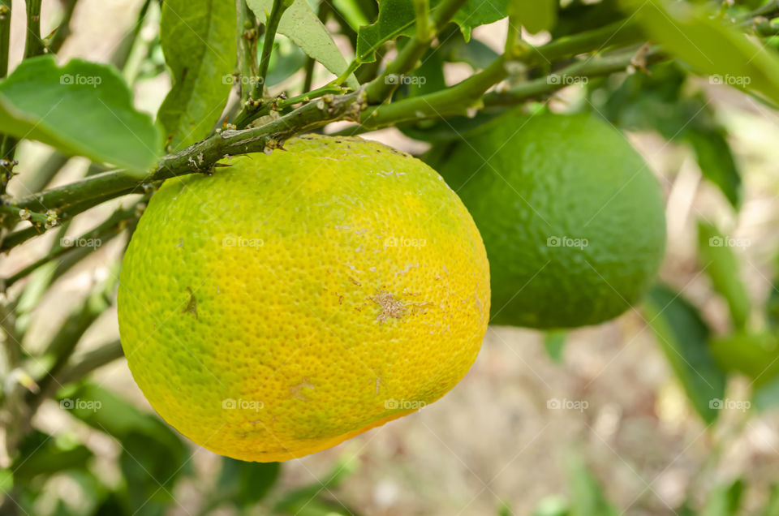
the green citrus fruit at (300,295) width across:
7.2cm
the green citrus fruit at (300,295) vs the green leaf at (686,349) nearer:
the green citrus fruit
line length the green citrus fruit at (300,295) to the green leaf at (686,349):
23.5cm
